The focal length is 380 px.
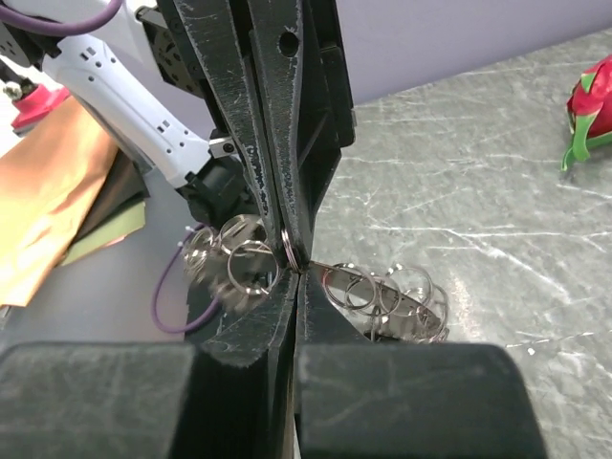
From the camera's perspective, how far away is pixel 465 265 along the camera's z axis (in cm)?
45.3

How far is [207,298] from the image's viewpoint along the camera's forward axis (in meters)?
0.54

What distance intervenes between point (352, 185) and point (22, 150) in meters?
0.80

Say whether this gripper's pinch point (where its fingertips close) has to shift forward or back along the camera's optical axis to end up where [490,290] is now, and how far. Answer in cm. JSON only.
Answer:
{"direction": "forward", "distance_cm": 27.6}

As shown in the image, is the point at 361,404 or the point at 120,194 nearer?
the point at 361,404

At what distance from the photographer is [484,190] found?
511 millimetres

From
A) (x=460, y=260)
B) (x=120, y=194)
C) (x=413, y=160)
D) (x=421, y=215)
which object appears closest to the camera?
(x=460, y=260)

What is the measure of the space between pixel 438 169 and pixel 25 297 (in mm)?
713

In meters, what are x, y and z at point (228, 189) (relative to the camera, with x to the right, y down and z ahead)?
(-0.114, -0.051, 0.504)

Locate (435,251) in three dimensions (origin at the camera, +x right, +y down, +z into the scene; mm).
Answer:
(156, 30, 478)

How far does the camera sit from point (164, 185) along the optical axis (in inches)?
29.92

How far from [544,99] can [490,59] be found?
0.18 metres

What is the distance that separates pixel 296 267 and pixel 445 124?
559mm

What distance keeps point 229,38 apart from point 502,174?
480 millimetres

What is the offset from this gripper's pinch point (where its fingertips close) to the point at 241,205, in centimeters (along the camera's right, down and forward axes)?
(-10.2, -5.2, 41.3)

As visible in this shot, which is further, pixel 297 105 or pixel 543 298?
pixel 543 298

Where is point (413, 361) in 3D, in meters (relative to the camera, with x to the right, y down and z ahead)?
(0.009, 0.012, 0.033)

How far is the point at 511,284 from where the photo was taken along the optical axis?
0.42 metres

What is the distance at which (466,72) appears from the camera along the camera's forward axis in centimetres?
68.7

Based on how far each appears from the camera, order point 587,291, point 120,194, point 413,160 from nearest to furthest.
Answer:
1. point 587,291
2. point 413,160
3. point 120,194

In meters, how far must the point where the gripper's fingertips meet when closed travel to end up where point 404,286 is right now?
0.34

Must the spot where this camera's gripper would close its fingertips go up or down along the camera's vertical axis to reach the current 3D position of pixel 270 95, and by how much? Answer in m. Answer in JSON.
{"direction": "up", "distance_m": 0.067}

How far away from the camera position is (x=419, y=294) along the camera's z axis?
0.45 metres

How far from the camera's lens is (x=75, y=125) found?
0.85m

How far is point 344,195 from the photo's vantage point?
0.59 meters

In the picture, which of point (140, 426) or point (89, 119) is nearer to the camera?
point (140, 426)

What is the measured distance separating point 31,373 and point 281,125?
0.12 meters
